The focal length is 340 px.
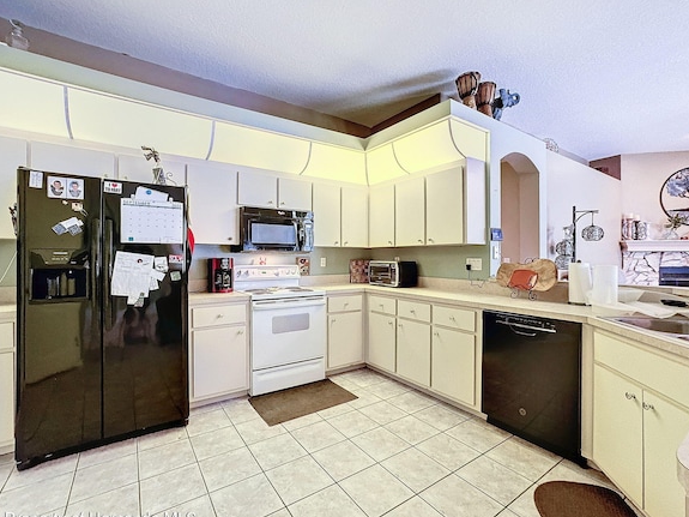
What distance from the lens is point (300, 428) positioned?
2491 mm

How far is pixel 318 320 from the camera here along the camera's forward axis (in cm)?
334

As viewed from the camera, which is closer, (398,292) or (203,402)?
(203,402)

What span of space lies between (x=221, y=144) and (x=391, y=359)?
2610 mm

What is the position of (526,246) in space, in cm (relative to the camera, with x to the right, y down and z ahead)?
(234, -16, 448)

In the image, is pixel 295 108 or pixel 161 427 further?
pixel 295 108

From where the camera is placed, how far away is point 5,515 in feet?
5.29

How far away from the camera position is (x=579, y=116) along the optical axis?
4.40 meters

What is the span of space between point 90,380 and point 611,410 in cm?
305

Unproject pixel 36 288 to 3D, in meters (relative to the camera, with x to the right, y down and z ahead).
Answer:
(-1.84, 0.18, 1.97)

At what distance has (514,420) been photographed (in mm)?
2405

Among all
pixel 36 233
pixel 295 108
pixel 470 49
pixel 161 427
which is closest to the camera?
pixel 36 233

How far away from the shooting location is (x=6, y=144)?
2257 mm

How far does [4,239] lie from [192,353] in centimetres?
156

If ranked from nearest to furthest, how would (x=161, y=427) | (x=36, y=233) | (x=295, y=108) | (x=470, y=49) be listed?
(x=36, y=233) → (x=161, y=427) → (x=470, y=49) → (x=295, y=108)

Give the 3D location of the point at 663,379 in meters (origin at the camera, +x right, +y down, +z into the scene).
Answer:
(1.38, 0.53, 1.53)

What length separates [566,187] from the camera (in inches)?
201

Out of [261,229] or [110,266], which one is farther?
[261,229]

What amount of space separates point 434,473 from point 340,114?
3739 mm

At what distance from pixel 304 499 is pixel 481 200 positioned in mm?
2725

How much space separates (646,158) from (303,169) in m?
6.19

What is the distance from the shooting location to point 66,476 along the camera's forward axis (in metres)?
1.90

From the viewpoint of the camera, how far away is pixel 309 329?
329 cm
